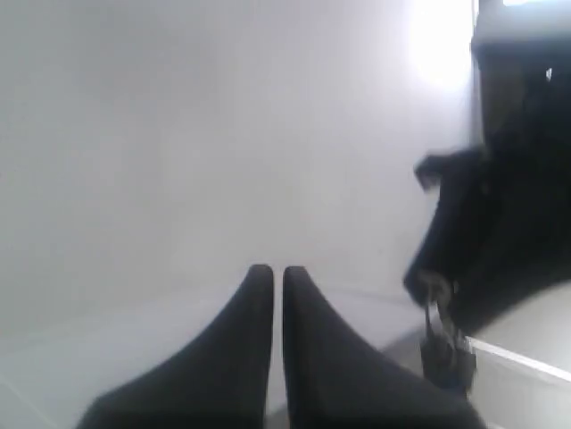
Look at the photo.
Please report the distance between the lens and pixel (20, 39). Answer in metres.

Around 0.474 metres.

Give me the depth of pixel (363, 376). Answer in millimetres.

Estimated at 65 millimetres.

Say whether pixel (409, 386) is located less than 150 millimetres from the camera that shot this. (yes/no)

Yes

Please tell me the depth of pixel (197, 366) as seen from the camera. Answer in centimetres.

About 7.0 centimetres.

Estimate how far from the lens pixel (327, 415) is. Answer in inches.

Somewhere near 2.0 inches.

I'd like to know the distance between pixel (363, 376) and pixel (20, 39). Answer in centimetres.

Straight line: 53.8 centimetres.

